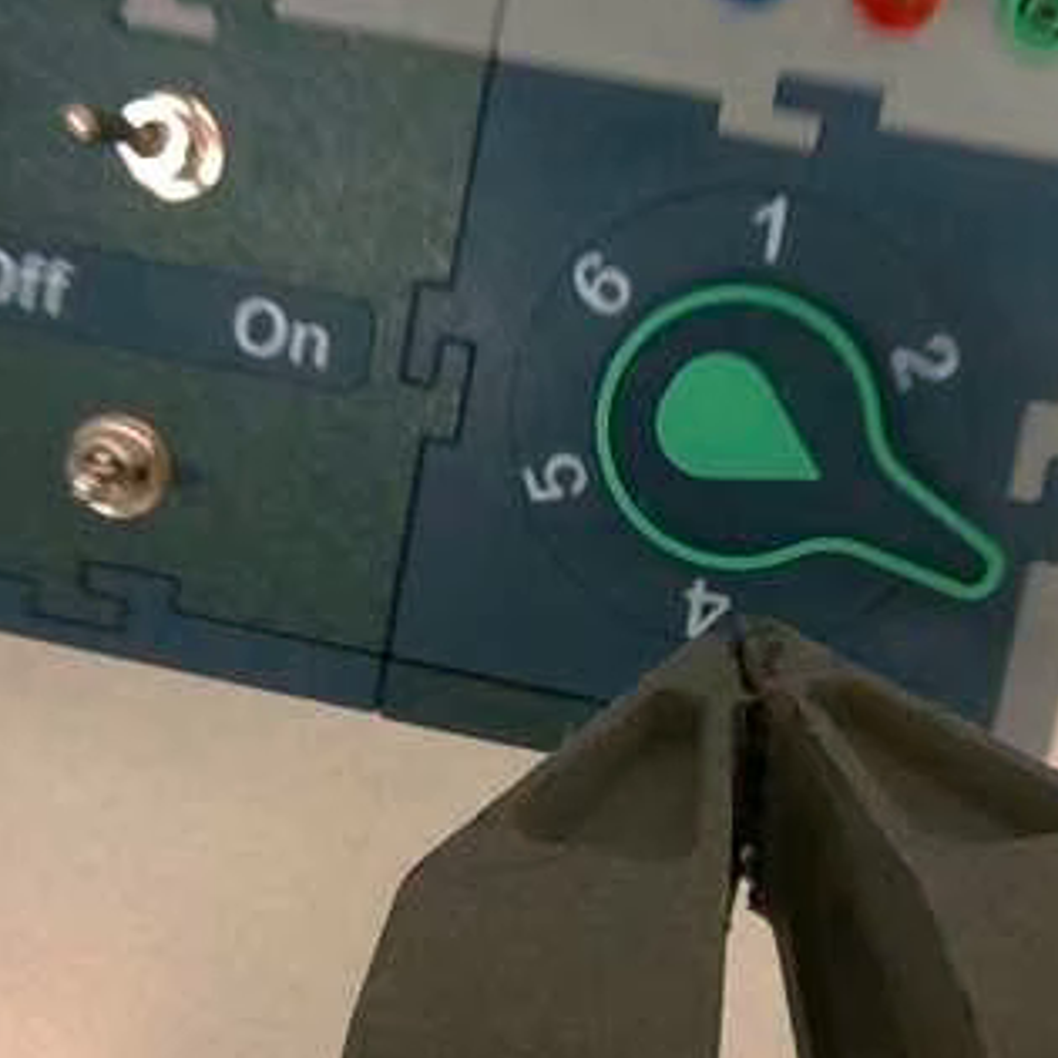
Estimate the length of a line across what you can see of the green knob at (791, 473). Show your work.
True size ≈ 3.8 cm
Opposite edges: (670, 557), (883, 410)
Size in the image = √((883 - 670)² + (557 - 410)²) = 259 px
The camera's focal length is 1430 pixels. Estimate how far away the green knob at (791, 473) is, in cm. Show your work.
Distance = focal length · true size / size in the image = 1430 · 3.8 / 259 = 21.0 cm
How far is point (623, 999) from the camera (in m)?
0.072
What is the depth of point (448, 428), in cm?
23.5
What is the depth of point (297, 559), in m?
0.239
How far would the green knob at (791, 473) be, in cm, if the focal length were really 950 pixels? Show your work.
Distance = focal length · true size / size in the image = 950 · 3.8 / 259 = 13.9 cm
